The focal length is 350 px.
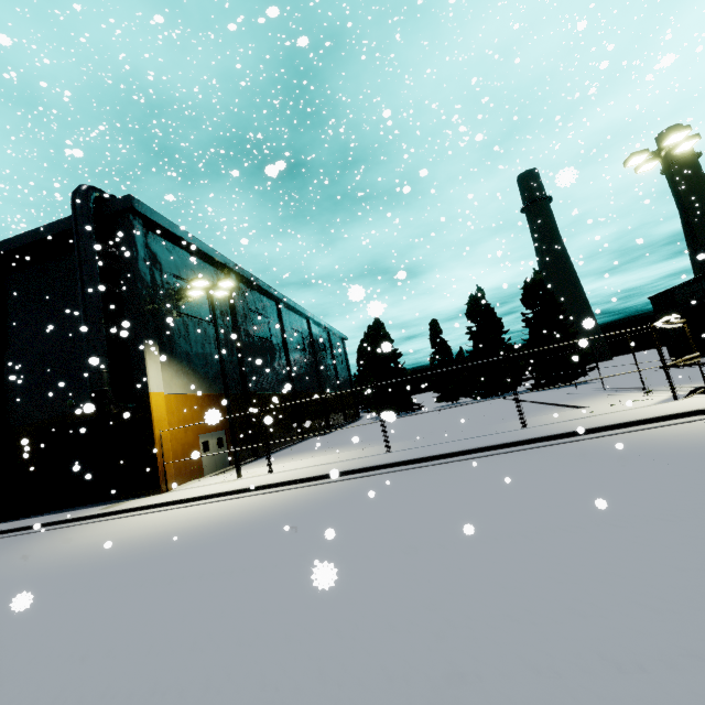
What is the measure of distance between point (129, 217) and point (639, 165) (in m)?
24.8

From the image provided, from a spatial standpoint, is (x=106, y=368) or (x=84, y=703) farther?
(x=106, y=368)

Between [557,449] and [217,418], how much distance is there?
1062 centimetres

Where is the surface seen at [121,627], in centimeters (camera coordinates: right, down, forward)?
(-347, 413, 530)

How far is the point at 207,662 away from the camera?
404 centimetres

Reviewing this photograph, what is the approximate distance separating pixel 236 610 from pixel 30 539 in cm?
1463

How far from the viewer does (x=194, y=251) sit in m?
24.7

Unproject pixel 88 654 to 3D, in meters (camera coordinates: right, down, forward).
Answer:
(-3.54, 4.06, 4.73)

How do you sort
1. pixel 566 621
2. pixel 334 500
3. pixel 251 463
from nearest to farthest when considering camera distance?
1. pixel 566 621
2. pixel 334 500
3. pixel 251 463

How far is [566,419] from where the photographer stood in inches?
563

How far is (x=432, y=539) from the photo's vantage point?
241 inches

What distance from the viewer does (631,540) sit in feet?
15.6

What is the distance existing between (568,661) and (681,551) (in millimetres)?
2480

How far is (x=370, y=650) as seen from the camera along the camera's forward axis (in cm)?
368

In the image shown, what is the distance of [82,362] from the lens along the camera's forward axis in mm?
19453

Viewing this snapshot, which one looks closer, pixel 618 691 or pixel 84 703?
pixel 618 691

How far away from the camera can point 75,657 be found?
4.75m

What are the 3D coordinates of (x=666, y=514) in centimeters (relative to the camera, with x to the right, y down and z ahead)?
(470, 243, 527)

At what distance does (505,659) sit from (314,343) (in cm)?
4552

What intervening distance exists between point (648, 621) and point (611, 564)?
1.07 metres

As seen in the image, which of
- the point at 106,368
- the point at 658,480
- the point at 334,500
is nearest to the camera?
the point at 658,480

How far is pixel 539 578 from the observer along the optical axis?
432cm

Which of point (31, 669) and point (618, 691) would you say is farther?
point (31, 669)
